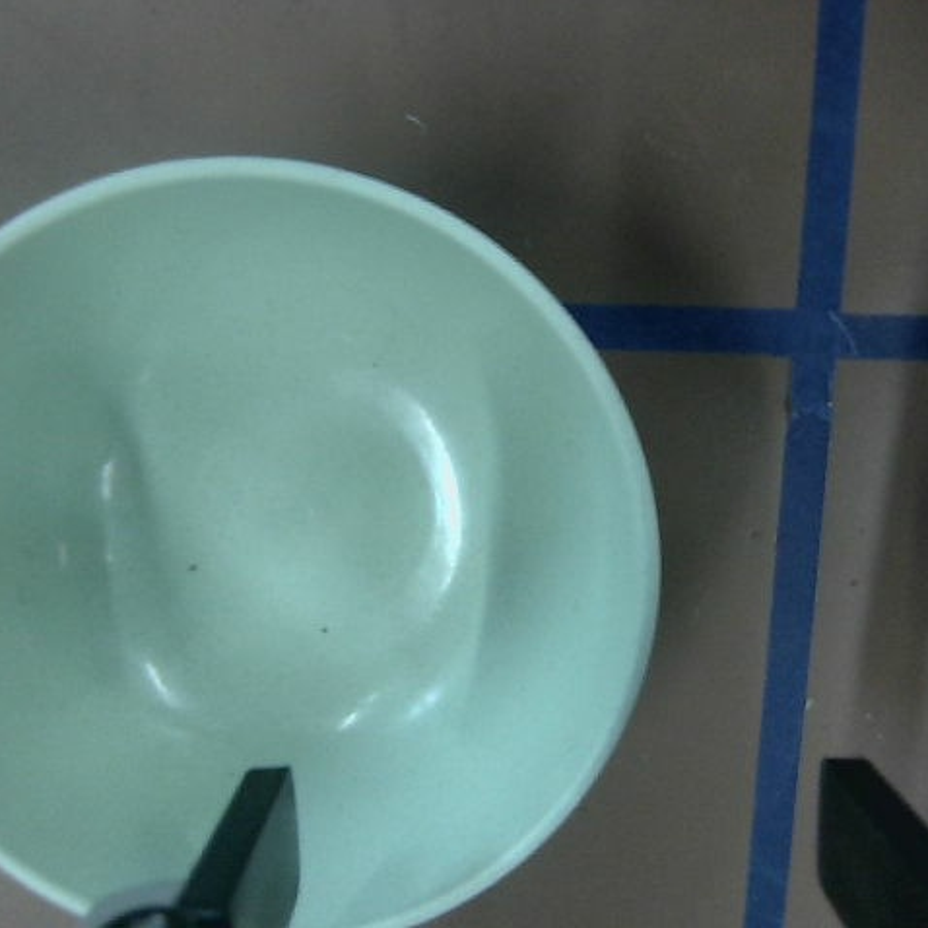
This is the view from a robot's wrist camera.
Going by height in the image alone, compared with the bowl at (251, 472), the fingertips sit lower.
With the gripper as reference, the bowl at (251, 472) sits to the left.
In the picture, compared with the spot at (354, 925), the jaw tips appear higher.
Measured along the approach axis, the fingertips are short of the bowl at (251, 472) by 1.7 inches.
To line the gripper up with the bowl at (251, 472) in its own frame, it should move 2.5 inches to the left and 2.1 inches up.
